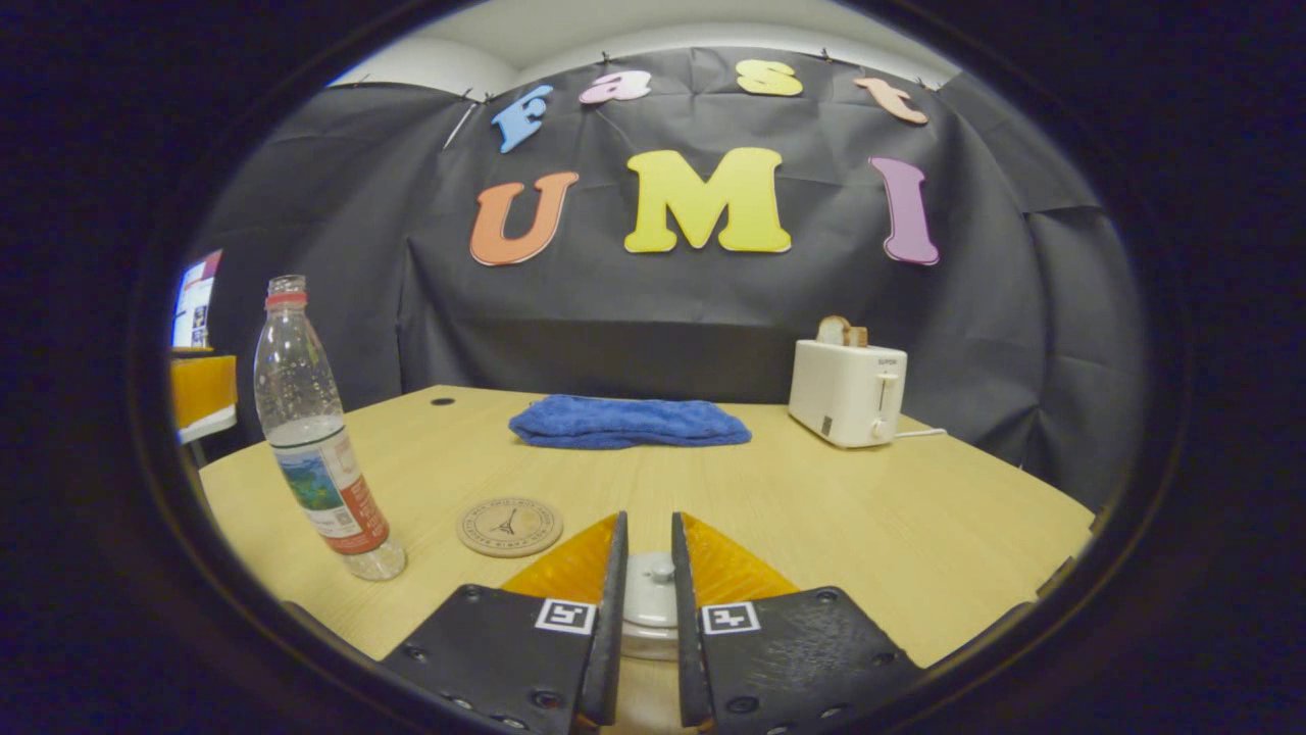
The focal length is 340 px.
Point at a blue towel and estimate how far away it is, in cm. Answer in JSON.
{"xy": [631, 421], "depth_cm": 49.0}
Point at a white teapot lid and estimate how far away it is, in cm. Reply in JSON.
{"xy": [649, 604], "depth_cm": 8.7}
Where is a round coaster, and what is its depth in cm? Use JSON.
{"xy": [509, 526], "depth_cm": 23.6}
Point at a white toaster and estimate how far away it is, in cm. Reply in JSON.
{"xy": [847, 393], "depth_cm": 42.7}
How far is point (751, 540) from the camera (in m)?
0.241
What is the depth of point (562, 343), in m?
0.768
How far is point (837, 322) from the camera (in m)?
0.514
